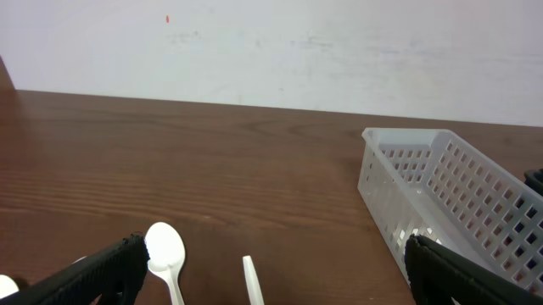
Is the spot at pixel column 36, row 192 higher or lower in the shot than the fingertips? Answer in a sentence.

In the shot, the spot at pixel column 36, row 192 appears higher than the fingertips.

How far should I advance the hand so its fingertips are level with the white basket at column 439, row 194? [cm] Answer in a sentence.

In the gripper's forward direction, the gap from the tips to the white basket at column 439, row 194 measures 22.7 centimetres.

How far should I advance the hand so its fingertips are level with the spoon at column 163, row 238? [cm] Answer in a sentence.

In the gripper's forward direction, the gap from the tips to the spoon at column 163, row 238 measures 14.9 centimetres.

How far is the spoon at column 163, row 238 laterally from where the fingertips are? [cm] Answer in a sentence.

Laterally, the spoon at column 163, row 238 lies away from the gripper tips by 11.6 centimetres left.

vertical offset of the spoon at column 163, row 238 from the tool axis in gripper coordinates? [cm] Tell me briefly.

Go 13.6 centimetres down.

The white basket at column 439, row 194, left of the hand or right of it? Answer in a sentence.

The white basket at column 439, row 194 lies to the gripper's right.

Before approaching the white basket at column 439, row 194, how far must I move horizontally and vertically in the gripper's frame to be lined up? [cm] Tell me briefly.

Move the gripper 21.7 centimetres right and 13.4 centimetres down.

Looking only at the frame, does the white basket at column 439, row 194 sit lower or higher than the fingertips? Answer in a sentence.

The white basket at column 439, row 194 is higher in the frame.

